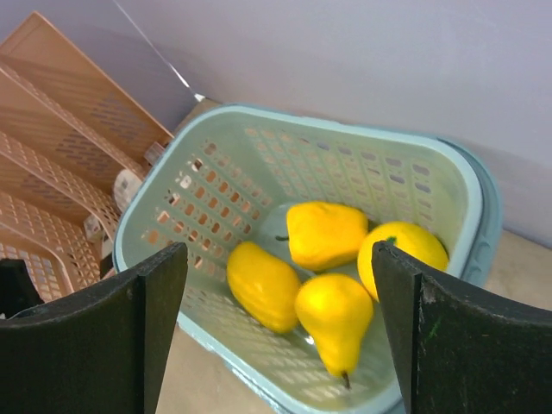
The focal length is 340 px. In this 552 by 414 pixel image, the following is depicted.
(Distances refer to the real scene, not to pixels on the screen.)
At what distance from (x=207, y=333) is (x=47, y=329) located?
0.19 metres

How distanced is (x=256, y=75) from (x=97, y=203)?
1.055ft

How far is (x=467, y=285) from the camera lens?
0.09m

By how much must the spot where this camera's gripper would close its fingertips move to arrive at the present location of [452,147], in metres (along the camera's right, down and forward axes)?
(0.111, -0.057, 0.067)

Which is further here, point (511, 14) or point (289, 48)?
point (289, 48)

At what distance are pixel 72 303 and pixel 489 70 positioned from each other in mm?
251

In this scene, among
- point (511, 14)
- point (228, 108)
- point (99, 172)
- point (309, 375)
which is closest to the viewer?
point (511, 14)

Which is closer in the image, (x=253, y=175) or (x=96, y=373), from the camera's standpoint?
(x=96, y=373)

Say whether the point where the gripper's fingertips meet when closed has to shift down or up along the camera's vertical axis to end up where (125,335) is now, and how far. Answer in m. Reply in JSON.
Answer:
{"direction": "down", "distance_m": 0.018}

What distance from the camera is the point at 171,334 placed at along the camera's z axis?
0.13m

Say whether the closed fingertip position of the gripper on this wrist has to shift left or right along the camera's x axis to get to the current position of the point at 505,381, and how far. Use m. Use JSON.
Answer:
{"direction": "right", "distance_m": 0.043}

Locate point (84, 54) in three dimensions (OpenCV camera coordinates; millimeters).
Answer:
(-311, -248, 529)

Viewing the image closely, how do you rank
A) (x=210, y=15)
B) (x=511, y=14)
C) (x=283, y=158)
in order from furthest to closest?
(x=210, y=15), (x=283, y=158), (x=511, y=14)

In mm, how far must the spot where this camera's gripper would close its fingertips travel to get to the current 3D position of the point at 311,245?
200

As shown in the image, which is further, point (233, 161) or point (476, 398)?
point (233, 161)

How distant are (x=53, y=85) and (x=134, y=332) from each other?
1.770 ft

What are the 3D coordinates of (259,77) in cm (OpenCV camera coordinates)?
(-3.0, -17.7, 44.4)

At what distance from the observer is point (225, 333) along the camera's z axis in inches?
10.64

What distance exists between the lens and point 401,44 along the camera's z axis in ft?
0.79

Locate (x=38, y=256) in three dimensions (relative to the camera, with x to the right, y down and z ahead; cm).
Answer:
(-42.8, 7.9, 58.8)

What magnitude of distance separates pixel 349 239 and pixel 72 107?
46.9cm

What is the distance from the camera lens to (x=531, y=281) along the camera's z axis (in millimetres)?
312

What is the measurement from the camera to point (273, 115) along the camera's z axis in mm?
311

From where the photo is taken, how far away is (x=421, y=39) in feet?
0.74

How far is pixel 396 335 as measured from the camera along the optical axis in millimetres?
120

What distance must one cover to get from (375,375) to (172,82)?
61.7 centimetres

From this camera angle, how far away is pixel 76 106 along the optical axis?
52.1 centimetres
